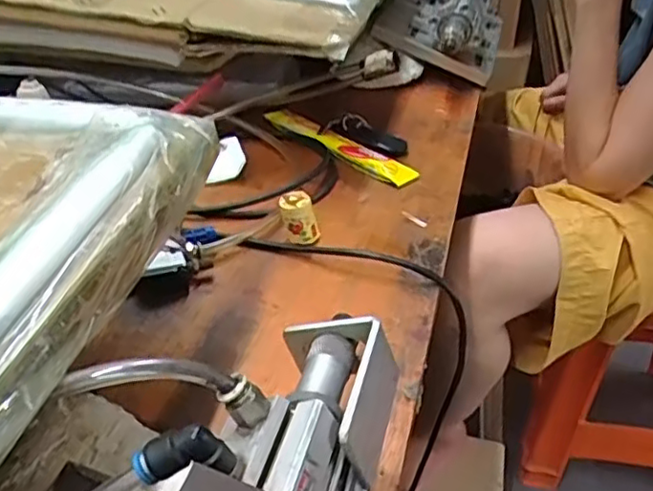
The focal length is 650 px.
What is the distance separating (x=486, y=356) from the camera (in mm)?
735

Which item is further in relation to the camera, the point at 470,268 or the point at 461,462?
the point at 461,462

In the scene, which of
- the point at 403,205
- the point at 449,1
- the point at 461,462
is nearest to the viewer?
the point at 403,205

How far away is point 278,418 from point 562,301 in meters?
0.534

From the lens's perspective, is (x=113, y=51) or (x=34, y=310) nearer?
(x=34, y=310)

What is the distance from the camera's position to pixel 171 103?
695 mm

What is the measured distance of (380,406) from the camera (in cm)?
29.7

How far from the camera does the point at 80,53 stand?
692mm

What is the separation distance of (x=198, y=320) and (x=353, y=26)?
0.328m

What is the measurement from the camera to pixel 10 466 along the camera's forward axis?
0.965 ft

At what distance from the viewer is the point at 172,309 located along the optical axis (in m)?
0.463

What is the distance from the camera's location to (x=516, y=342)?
2.880ft

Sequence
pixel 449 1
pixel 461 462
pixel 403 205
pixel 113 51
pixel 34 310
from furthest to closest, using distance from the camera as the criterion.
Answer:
pixel 461 462 > pixel 449 1 > pixel 113 51 > pixel 403 205 > pixel 34 310

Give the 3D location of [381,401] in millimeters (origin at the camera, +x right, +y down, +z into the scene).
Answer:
(26, 73, 303)

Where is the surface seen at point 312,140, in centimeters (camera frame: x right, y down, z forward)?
(-1.5, -10.9, 66.9)

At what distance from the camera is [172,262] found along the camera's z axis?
474mm

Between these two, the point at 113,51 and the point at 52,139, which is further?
the point at 113,51

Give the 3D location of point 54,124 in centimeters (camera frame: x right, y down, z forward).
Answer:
(-15.8, -7.0, 37.7)

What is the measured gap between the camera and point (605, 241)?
0.702 metres

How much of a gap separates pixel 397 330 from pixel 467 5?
20.51 inches

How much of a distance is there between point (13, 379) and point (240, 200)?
37.6cm

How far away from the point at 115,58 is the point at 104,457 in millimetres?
493

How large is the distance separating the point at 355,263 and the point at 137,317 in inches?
6.49
